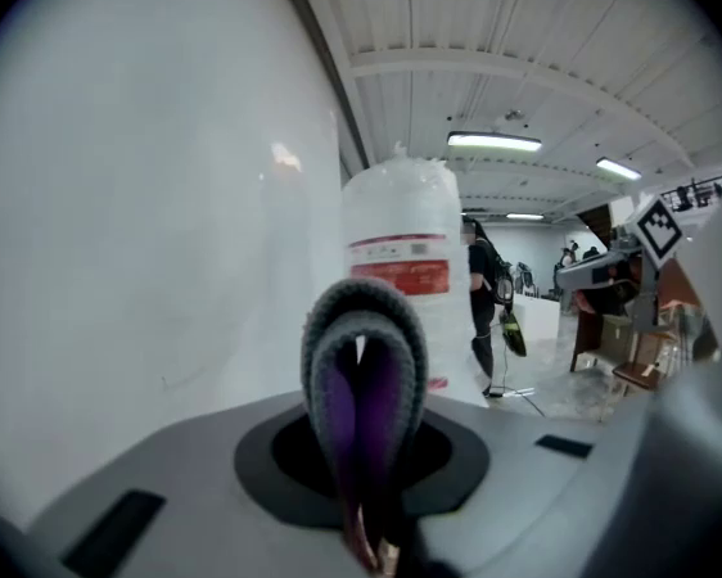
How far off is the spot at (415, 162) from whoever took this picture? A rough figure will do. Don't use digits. twelve inches
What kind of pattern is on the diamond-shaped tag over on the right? A black and white blocky marker pattern
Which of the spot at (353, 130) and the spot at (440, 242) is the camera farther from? the spot at (353, 130)
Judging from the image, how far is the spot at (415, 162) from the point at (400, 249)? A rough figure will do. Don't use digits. seven inches
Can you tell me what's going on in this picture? A gripper is holding a folded piece of gray and purple fabric in front of a plastic-wrapped bundle with a red and white label, with people and another robotic device in a bright workspace behind it.
